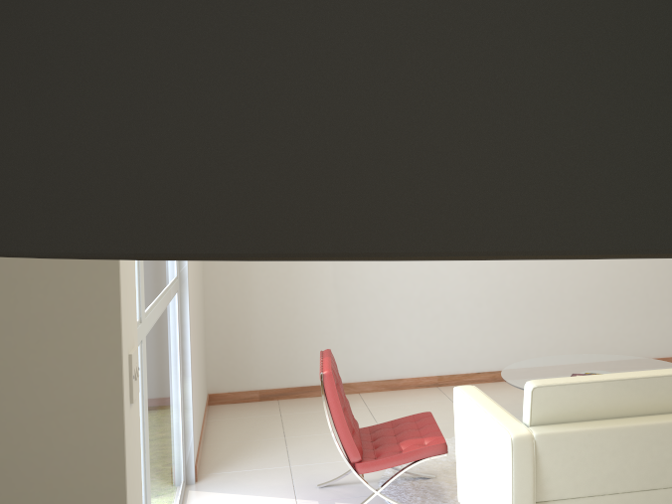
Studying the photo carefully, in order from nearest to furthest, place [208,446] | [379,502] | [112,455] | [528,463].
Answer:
[112,455] → [528,463] → [379,502] → [208,446]

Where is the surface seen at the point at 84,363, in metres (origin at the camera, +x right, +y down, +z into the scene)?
(-0.50, 0.22, 1.85)

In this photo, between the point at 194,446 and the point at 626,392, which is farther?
the point at 194,446

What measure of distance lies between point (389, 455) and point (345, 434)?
26 centimetres

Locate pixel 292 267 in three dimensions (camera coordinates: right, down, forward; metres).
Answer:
(-0.37, 0.13, 7.72)

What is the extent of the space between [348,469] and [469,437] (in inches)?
65.5

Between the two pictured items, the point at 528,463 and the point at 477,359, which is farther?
the point at 477,359

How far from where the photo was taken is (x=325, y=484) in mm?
5394

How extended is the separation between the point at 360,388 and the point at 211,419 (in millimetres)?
1344

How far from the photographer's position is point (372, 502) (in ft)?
16.7

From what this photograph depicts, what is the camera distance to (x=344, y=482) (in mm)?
5458

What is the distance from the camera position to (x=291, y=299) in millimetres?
7738

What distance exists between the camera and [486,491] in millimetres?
3961

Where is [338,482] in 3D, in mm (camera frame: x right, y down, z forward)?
(23, 1378, 5466)

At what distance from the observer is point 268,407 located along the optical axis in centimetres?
752

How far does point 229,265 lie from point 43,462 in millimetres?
5834

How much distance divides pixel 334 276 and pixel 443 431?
6.18ft

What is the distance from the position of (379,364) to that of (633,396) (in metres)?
4.29

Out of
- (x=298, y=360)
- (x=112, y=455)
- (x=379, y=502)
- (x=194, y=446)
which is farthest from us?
(x=298, y=360)

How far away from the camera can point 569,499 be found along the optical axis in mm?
3647

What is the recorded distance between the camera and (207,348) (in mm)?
7687

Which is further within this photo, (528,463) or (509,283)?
(509,283)

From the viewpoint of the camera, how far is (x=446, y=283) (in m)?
7.87
